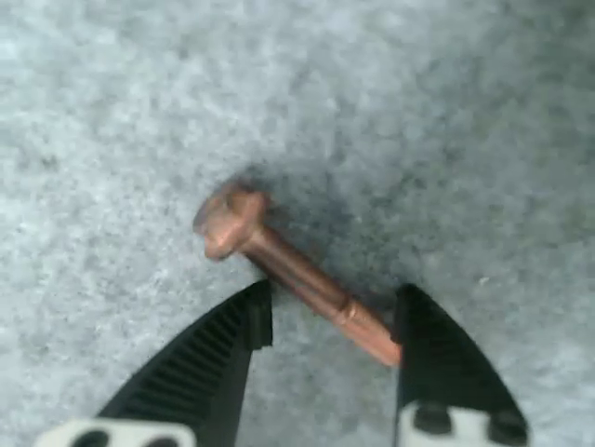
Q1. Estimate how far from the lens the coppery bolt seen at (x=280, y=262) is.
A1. 0.102m

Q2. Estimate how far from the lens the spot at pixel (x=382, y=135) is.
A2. 0.099m

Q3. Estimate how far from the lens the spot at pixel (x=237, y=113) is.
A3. 0.098m

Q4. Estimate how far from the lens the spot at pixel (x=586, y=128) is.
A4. 0.097m

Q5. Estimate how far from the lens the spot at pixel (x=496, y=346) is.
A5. 0.128m

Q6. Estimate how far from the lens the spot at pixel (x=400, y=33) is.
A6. 0.089m

